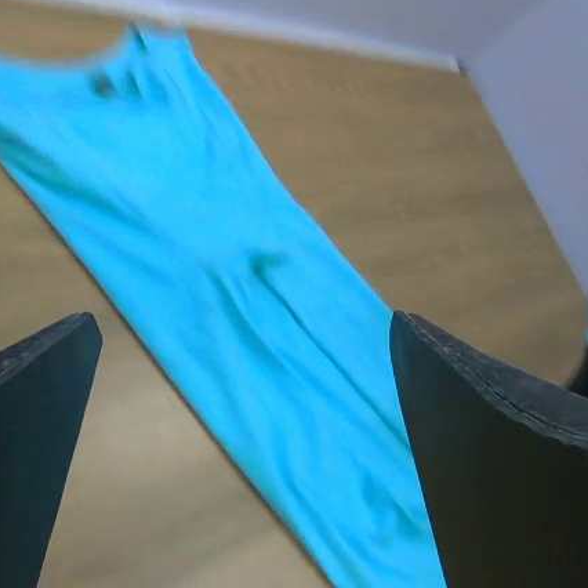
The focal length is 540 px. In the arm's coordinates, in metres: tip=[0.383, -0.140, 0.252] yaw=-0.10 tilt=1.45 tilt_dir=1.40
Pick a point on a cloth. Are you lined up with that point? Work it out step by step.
Cloth: pixel (124, 142)
Going straight down, the gripper lands at: (60, 467)
Error right in the picture ~ 0.002 m
Error up in the picture ~ 0.252 m
Picture right, in the arm's axes = (cos(yaw), sin(yaw)) = (cos(-0.10), sin(-0.10)) = (0.995, -0.100)
Picture up, in the arm's axes = (-sin(yaw), cos(yaw)) = (0.100, 0.995)
Move = error right * picture right + error up * picture up = 0.002 * (0.995, -0.100) + 0.252 * (0.100, 0.995) = (0.027, 0.251) m
New position = tip + move = (0.383, -0.140) + (0.027, 0.251) = (0.410, 0.111) m
Length of the move = sqrt(0.027**2 + 0.251**2) = 0.252 m
Lined up (within 0.02 m)? 0.252 >= 0.02, so no
